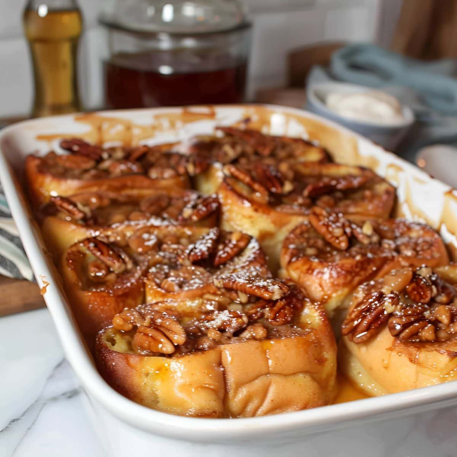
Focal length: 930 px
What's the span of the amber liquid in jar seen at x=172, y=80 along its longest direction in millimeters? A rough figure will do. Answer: About 131 millimeters.
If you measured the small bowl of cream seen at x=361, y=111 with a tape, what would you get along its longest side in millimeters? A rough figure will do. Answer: About 101 millimeters.
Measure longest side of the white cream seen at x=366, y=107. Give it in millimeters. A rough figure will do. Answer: About 72 millimeters.
